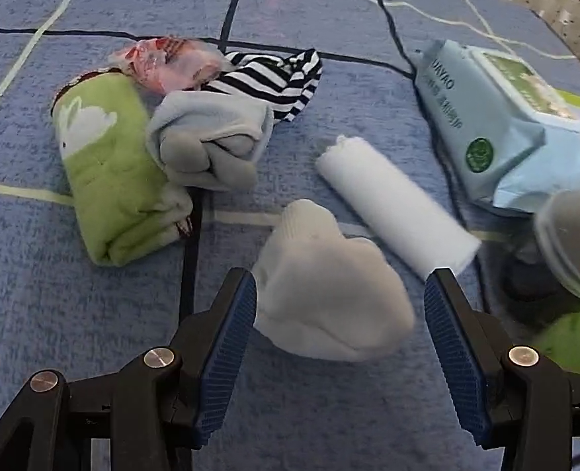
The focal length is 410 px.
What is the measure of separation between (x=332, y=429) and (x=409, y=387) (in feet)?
0.144

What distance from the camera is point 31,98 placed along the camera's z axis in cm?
22.8

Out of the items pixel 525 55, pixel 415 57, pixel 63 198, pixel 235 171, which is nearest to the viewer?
pixel 235 171

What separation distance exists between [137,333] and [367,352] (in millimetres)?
101

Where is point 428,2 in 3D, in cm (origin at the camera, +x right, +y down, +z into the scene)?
(17.3, -29.3, 43.3)

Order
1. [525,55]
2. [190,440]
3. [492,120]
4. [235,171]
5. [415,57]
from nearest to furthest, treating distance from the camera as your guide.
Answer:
[190,440], [235,171], [492,120], [415,57], [525,55]

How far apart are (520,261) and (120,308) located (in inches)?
8.44

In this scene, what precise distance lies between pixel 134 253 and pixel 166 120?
0.207 ft

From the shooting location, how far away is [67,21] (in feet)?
0.907

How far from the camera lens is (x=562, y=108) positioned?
0.226 meters

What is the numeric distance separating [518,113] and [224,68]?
7.40 inches

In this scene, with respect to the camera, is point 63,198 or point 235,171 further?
point 63,198

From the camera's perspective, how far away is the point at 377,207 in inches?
8.63

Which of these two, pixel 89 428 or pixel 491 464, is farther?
pixel 491 464

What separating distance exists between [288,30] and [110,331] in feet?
0.922

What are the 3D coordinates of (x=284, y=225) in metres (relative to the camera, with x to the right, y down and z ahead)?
(-0.003, -0.004, 0.181)

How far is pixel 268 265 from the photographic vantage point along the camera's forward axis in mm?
166

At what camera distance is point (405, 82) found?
12.16 inches

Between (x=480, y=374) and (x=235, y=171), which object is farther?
(x=235, y=171)

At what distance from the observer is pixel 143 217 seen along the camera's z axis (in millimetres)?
175

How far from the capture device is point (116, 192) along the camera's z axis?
0.176m

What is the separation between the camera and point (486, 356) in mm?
77

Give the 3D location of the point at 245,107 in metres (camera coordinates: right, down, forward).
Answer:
(-0.021, -0.058, 0.179)
